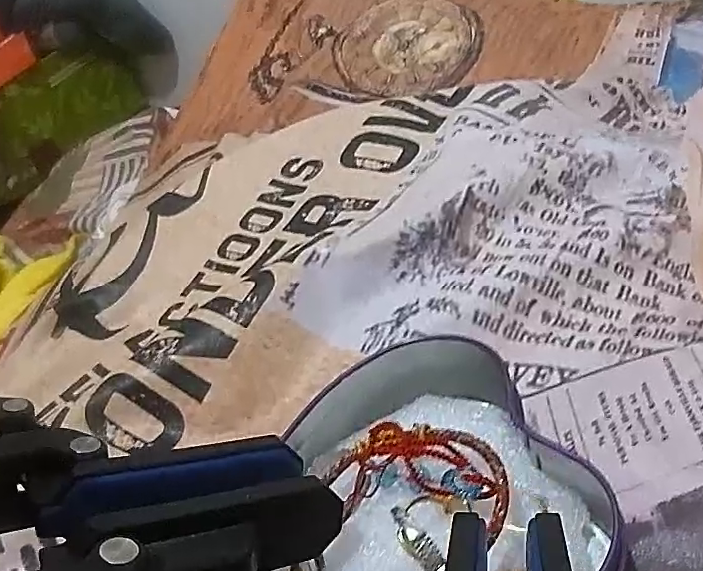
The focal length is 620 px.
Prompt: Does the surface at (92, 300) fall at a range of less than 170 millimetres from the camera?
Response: nope

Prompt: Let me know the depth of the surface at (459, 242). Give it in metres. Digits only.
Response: 0.247

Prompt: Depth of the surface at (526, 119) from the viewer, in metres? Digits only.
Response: 0.305

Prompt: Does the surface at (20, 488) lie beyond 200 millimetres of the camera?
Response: nope

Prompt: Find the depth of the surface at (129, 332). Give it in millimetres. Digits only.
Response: 264

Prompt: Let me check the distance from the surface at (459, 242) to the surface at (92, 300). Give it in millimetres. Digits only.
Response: 174

